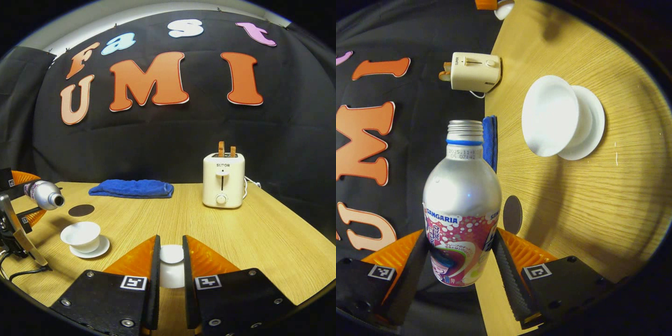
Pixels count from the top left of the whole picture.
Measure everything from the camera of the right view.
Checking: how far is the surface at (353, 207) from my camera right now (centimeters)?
About 33.8 cm
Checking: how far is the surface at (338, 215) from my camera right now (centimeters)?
About 30.5 cm
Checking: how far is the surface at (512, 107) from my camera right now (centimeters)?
About 34.0 cm
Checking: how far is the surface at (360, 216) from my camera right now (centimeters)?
About 35.2 cm
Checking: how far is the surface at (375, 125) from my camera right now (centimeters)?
About 36.8 cm
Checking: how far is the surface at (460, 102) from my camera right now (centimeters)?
About 53.9 cm
